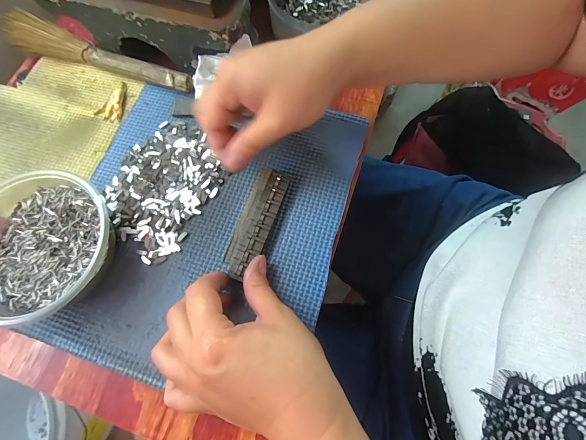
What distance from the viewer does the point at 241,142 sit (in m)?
0.235

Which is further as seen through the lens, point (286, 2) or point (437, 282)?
point (286, 2)

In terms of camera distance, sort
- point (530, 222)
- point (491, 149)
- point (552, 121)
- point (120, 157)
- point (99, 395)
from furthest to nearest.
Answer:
point (552, 121) → point (491, 149) → point (120, 157) → point (530, 222) → point (99, 395)

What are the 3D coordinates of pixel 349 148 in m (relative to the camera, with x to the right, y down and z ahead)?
(0.053, -0.066, 0.297)

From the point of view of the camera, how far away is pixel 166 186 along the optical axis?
28.0 centimetres

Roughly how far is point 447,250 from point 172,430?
289 mm

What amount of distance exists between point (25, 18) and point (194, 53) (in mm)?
219

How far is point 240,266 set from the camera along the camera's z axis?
0.251 m

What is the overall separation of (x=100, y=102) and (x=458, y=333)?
1.310 ft

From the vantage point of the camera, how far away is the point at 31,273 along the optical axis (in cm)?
23.5

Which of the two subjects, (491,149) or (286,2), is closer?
(286,2)

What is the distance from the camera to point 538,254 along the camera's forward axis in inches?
7.51

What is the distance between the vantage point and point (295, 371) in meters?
0.180

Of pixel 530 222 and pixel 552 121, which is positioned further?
pixel 552 121

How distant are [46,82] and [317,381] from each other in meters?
0.400

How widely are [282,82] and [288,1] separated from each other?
0.232 metres

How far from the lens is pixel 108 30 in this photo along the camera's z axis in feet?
1.006

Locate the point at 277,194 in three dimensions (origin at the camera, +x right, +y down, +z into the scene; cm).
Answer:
(-1.4, -2.2, 26.9)

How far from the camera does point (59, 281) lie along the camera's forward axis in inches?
9.13

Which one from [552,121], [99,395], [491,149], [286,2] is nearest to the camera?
[99,395]

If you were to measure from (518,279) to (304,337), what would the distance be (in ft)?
0.453

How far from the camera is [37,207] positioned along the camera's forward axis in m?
0.252

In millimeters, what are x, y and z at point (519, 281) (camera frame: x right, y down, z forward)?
(140, 38, 198)
